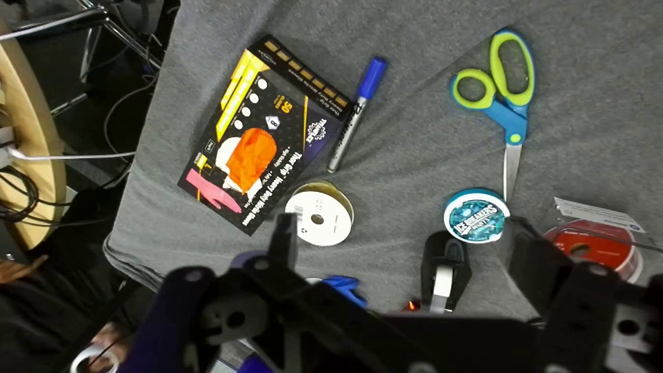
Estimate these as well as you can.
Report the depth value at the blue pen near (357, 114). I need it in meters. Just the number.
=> 0.459
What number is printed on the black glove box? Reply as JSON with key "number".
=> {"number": 50}
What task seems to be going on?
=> A gripper seems to be about to pick up or sort small household items on a grey cloth.
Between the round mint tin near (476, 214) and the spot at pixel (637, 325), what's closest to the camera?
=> spot at pixel (637, 325)
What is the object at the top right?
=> A pair of scissors
